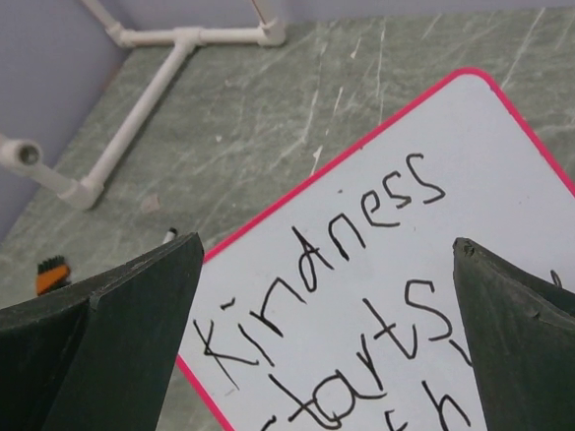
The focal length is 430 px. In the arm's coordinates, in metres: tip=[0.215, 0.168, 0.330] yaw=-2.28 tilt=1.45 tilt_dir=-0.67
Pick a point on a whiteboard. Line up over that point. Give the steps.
Whiteboard: at (322, 347)
Where the gripper would land: (425, 373)
Offset right in the picture ≈ -0.075 m
Offset up in the picture ≈ 0.017 m
Picture right, in the arm's axes = (cos(yaw), sin(yaw)) = (cos(-2.28), sin(-2.28)) = (-0.651, -0.759)
Picture up, in the arm's axes = (-sin(yaw), cos(yaw)) = (0.759, -0.651)
Move = offset right × picture right + offset up × picture up = -0.075 × (-0.651, -0.759) + 0.017 × (0.759, -0.651) = (0.062, 0.046) m
Goal = tip + move = (0.215, 0.168) + (0.062, 0.046) = (0.277, 0.214) m
Distance to move = √(0.062² + 0.046²) = 0.077 m
Already lined up (within 0.02 m)? 0.077 ≥ 0.02, so no
